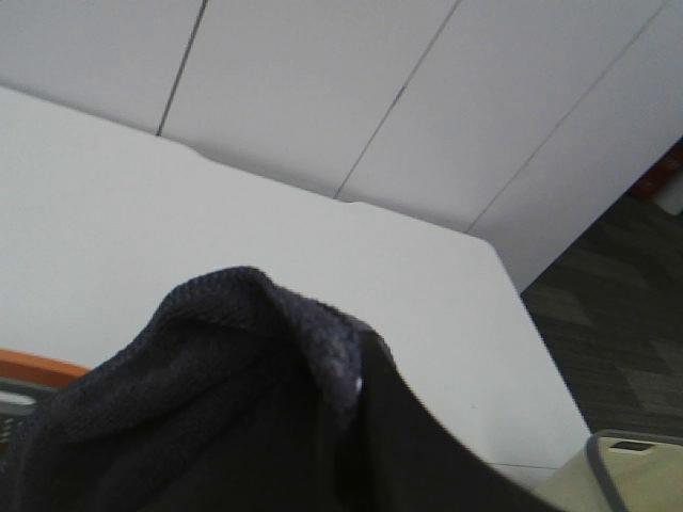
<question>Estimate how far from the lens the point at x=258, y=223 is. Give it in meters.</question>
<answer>The depth is 0.986 meters.</answer>
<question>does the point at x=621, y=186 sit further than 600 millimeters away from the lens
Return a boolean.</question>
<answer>true</answer>
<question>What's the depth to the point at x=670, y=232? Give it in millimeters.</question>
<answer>Roughly 5136 millimeters from the viewpoint.</answer>
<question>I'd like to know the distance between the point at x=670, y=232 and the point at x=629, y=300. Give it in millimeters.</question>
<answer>I'd say 2142 millimeters.</answer>
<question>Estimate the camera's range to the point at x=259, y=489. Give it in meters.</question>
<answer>Estimated at 0.064 meters.</answer>
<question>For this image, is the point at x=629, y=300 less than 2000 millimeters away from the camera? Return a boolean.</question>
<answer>false</answer>
